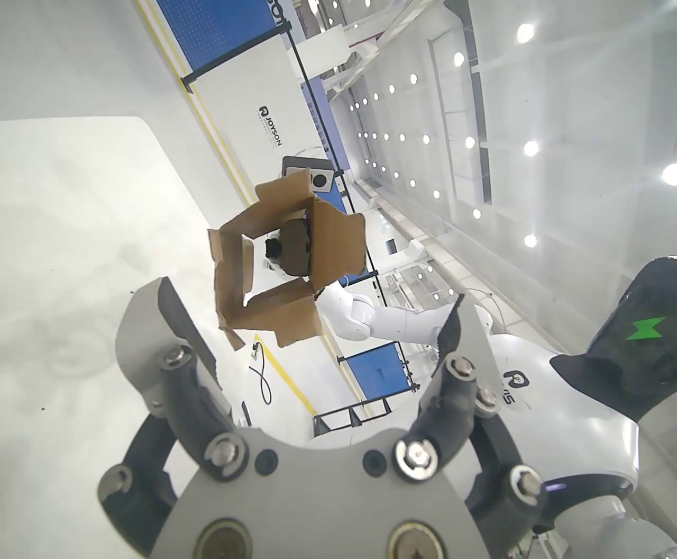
**Question:** What is the direct line distance between the spot at 415,457 and the spot at 81,68?
Options: 2.06 meters | 0.72 meters | 1.22 meters
**Answer:** 2.06 meters

**Question:** Distance between the spot at 203,90 and the spot at 280,360 please
Options: 7.10 meters | 2.79 meters | 4.45 meters | 11.33 meters
**Answer:** 2.79 meters

**Question:** The spot at 83,425 is how far from the camera?
Options: 0.85 meters | 1.56 meters | 0.47 meters | 0.25 meters
**Answer:** 0.25 meters

